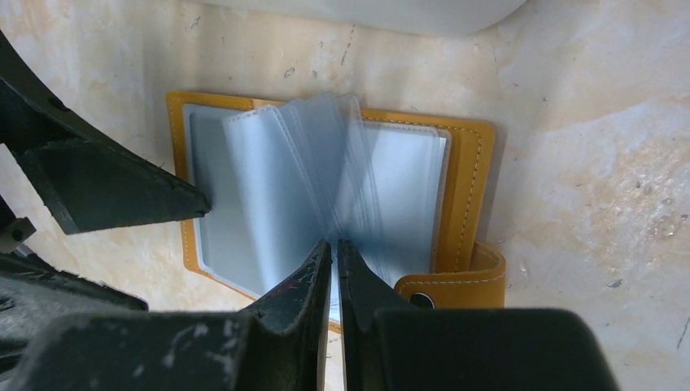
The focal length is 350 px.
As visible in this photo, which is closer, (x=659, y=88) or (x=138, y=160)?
(x=659, y=88)

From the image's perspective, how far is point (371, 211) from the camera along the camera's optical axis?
0.14 m

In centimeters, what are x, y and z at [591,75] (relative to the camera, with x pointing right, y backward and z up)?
(7.3, -10.3, 3.6)

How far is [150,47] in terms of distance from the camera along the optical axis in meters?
0.19

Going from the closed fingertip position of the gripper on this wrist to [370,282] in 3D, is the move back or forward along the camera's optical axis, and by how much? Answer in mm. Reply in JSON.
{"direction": "back", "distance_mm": 53}

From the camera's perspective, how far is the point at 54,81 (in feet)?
0.80

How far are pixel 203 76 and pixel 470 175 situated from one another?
137mm

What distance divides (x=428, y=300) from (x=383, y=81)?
82 mm

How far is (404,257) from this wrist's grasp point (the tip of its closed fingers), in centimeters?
2.9

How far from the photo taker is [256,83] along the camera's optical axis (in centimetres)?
16.1

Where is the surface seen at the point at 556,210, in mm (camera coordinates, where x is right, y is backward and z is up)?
(70, -116, -4)

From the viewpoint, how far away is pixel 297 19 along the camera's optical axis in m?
0.14

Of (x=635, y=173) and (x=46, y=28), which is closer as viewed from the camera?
(x=635, y=173)

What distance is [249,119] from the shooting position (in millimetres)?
153

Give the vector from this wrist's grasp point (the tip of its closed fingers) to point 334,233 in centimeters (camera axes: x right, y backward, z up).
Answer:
(-0.1, 0.1, 0.6)

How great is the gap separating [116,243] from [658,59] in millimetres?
306

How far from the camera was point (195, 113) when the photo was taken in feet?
0.58

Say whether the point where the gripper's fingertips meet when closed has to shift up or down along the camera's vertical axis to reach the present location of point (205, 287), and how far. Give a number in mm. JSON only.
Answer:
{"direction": "down", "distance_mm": 35}

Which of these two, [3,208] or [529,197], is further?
[3,208]

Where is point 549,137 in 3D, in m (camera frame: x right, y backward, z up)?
(0.065, -0.112, 0.019)

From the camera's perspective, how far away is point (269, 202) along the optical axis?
0.15m

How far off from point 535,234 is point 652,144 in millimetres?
41

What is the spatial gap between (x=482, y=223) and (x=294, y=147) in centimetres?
7.9

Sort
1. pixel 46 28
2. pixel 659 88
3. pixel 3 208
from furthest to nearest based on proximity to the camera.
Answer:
pixel 46 28
pixel 3 208
pixel 659 88

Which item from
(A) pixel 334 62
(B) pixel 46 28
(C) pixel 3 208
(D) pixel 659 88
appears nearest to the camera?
(D) pixel 659 88

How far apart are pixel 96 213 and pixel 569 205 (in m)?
0.21

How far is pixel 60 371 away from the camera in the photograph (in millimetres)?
30
